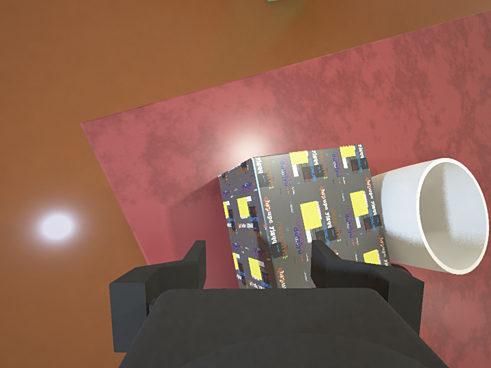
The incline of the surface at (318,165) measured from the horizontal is 0 deg.
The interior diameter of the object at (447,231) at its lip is 9.2 cm.
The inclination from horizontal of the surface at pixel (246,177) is 90 deg.
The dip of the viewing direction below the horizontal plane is 66 deg.
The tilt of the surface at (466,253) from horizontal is 89 deg.
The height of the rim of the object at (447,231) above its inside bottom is 11.2 cm.
